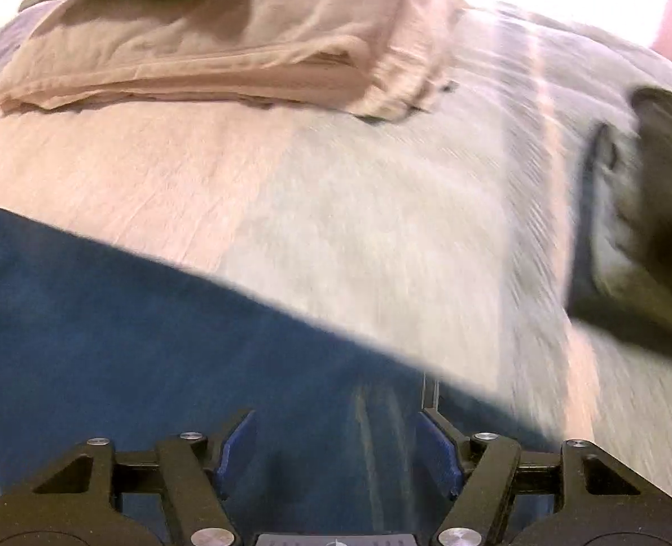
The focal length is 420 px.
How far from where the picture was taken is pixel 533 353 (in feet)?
0.824

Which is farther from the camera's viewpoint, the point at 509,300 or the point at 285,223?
the point at 285,223

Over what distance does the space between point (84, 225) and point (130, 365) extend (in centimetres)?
18.5

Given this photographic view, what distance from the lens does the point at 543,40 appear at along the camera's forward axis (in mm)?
610

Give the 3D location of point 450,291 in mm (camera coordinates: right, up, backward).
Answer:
(80, -12, -286)

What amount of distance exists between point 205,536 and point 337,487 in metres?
0.165

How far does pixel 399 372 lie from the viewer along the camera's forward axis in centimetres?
24.5

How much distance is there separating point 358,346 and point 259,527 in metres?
0.124

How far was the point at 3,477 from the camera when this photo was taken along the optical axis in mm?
195

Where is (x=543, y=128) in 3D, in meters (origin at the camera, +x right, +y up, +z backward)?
(0.236, 0.171, -0.421)

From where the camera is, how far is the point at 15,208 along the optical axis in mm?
389

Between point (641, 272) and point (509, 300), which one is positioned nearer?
point (641, 272)

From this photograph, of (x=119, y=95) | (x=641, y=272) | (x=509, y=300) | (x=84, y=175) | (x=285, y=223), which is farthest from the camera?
(x=119, y=95)

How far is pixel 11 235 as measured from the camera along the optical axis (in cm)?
35.6

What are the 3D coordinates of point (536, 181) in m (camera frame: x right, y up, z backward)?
(0.191, 0.091, -0.362)

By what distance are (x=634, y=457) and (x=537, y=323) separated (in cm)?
11.7

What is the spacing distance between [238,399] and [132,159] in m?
0.320

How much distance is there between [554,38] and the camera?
619 mm

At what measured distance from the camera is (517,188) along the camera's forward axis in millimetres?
354

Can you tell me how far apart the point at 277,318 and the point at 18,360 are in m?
0.216

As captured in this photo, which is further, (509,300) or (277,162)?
(277,162)

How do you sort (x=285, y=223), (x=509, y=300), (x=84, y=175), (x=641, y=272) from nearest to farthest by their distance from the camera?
1. (x=641, y=272)
2. (x=509, y=300)
3. (x=285, y=223)
4. (x=84, y=175)

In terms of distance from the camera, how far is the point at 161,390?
23.7 cm
